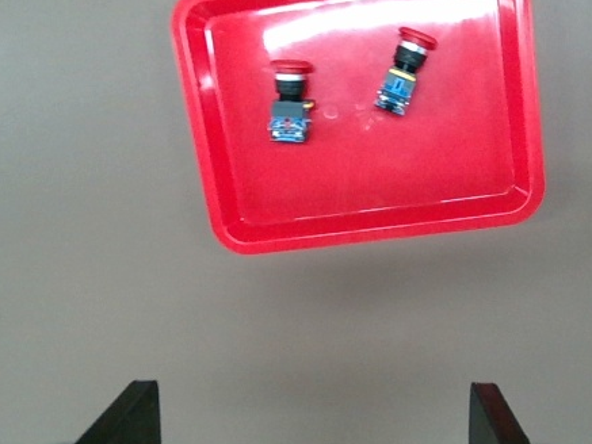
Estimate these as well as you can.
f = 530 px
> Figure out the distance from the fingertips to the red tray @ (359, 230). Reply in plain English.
From the fingertips, the distance to the red tray @ (359, 230) comes to 359 mm.
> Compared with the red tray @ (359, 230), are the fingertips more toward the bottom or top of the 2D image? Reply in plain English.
The fingertips are nearer the bottom of the 2D image than the red tray @ (359, 230).
